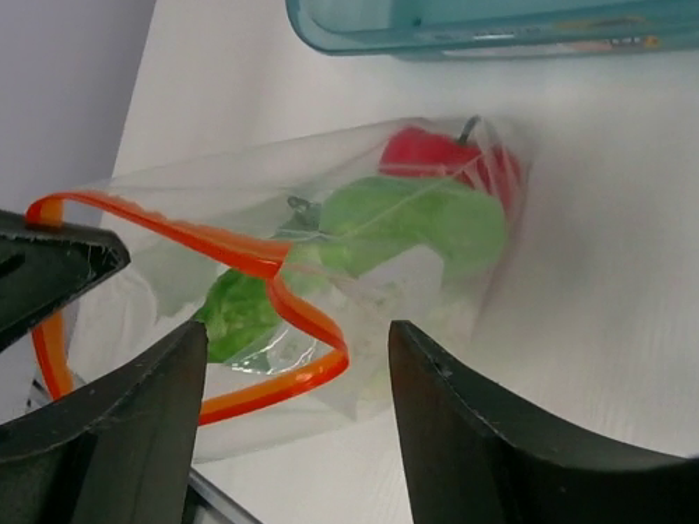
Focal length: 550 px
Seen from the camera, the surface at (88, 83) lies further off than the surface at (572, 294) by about 40.6 centimeters.
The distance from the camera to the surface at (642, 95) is 31.1 centimeters.
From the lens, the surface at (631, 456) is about 6.7 centimeters away.
